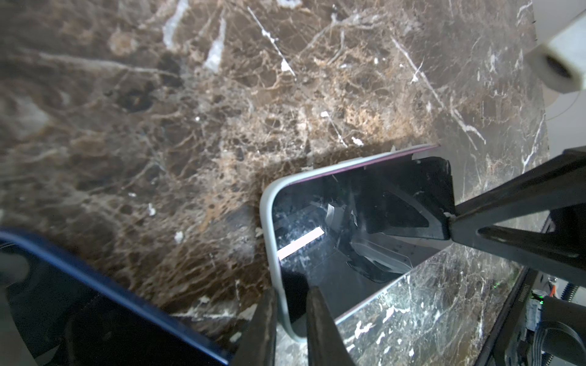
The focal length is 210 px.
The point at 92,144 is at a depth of 6.9 cm.
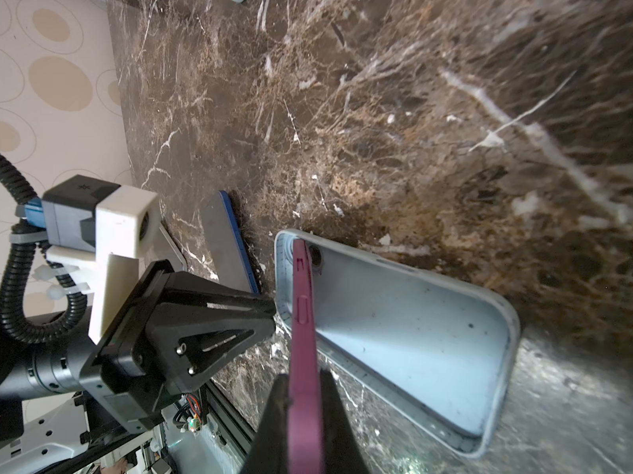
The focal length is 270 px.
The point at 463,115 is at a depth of 11.2 cm.
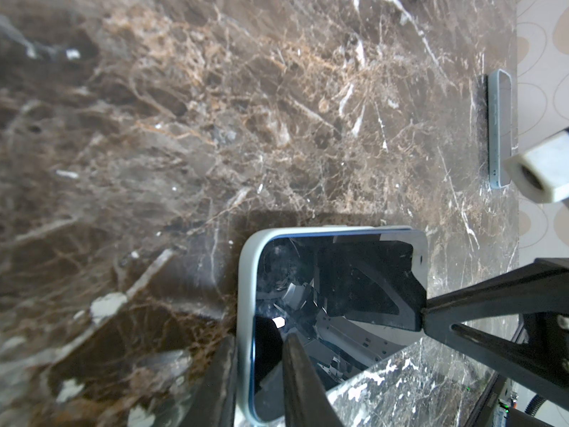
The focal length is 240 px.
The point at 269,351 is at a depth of 9.5 cm.
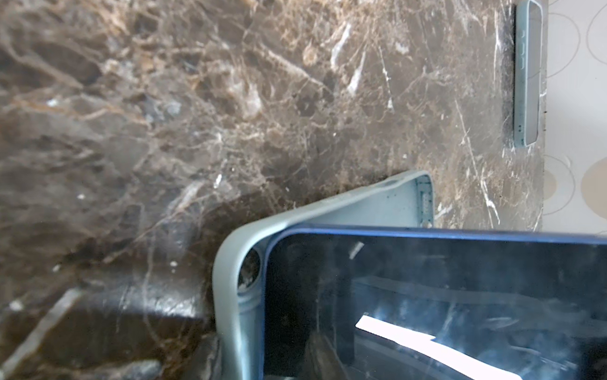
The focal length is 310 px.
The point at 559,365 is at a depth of 11.1 cm.
